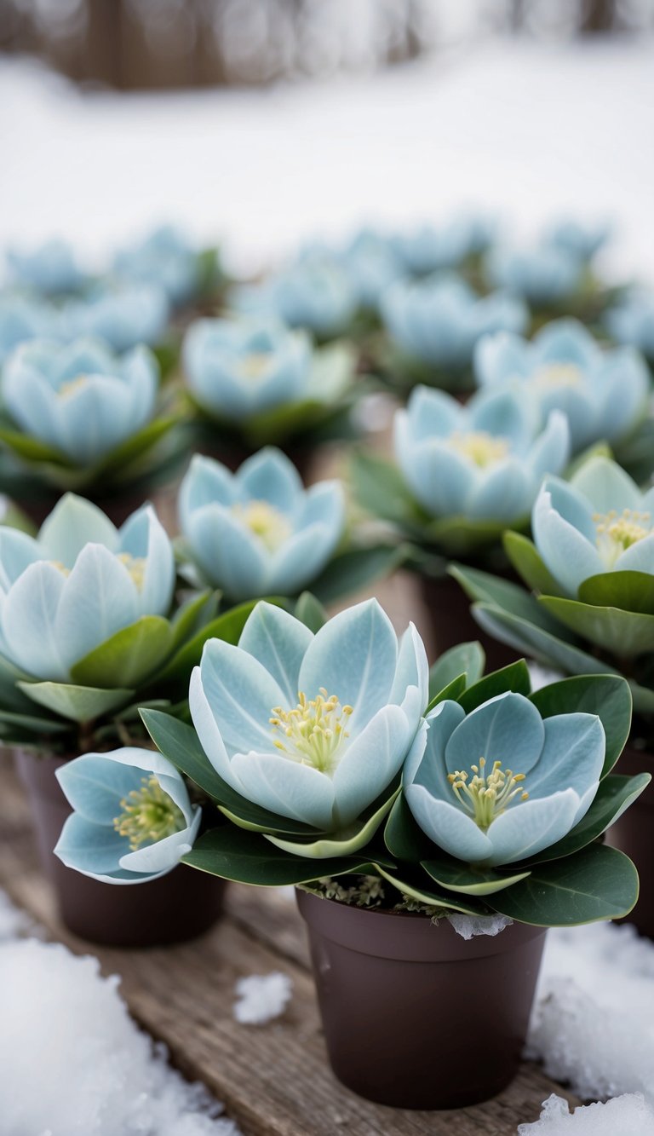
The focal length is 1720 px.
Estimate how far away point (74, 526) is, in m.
0.794
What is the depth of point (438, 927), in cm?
62.7
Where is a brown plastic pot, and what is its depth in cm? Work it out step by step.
Location: (421, 1005)
Edge pixels: (312, 957), (521, 1047)
Size in pixels = sqrt((521 - 312)^2 + (1047 - 957)^2) = 228 px
Physical size: about 8.7 cm
Distance from the camera = focal length * physical size / size in pixels = 1720 * 8.7 / 228 = 65.6 cm
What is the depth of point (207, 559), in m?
0.828
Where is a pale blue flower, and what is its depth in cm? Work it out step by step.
Location: (312, 712)
Edge pixels: (199, 734), (426, 689)
Size in pixels = sqrt((426 - 199)^2 + (734 - 689)^2) = 231 px
Physical size: about 8.9 cm
Distance from the camera = focal length * physical size / size in pixels = 1720 * 8.9 / 231 = 66.3 cm
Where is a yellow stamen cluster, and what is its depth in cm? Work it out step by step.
Location: (312, 729)
Edge pixels: (301, 764), (325, 689)
Size in pixels = sqrt((325 - 301)^2 + (764 - 689)^2) = 79 px
Physical size: about 2.9 cm
Distance from the camera = focal length * physical size / size in pixels = 1720 * 2.9 / 79 = 63.1 cm
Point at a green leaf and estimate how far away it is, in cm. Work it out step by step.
Location: (262, 859)
Edge pixels: (187, 852), (370, 866)
Size in pixels = sqrt((370 - 187)^2 + (866 - 852)^2) = 184 px
Physical size: about 6.7 cm
Distance from the camera = focal length * physical size / size in pixels = 1720 * 6.7 / 184 = 62.6 cm
